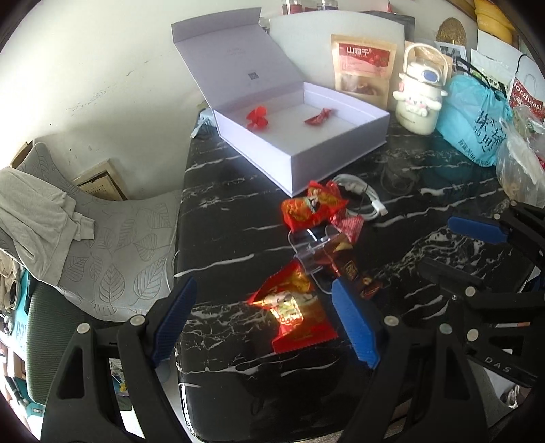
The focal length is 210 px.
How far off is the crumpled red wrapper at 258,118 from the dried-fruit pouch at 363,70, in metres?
0.239 meters
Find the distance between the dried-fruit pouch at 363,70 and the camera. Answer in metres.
0.304 meters
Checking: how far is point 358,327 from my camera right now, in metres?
0.075 meters
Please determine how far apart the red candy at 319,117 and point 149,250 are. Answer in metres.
0.597 meters
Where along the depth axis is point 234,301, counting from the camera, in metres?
0.185 meters
